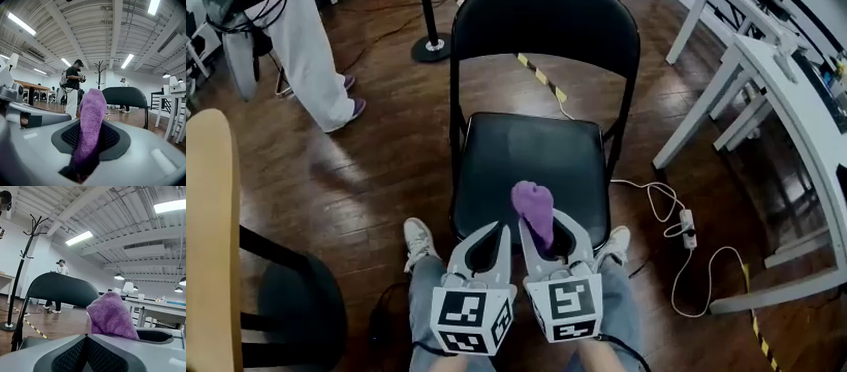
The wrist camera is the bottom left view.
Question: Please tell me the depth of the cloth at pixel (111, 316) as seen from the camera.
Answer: 0.12 metres

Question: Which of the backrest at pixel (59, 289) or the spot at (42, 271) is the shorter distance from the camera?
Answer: The backrest at pixel (59, 289)

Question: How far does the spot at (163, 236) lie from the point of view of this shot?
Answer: 2.19 metres

